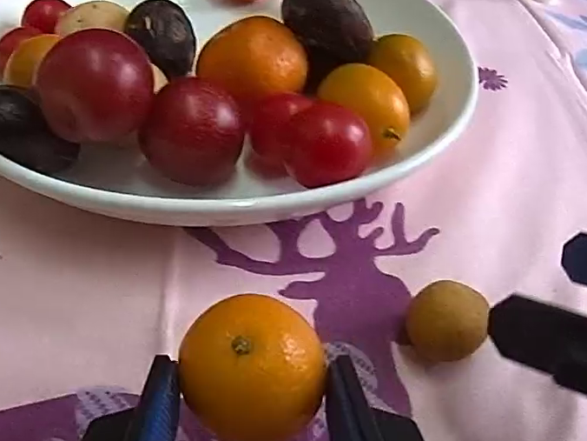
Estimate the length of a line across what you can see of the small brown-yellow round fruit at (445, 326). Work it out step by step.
Actual size ≈ 2.7 cm
Opposite edges: (445, 280), (445, 363)
Size in pixels = 363 − 280 = 83 px
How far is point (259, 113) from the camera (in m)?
0.19
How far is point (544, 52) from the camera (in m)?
0.32
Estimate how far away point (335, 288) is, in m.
0.19
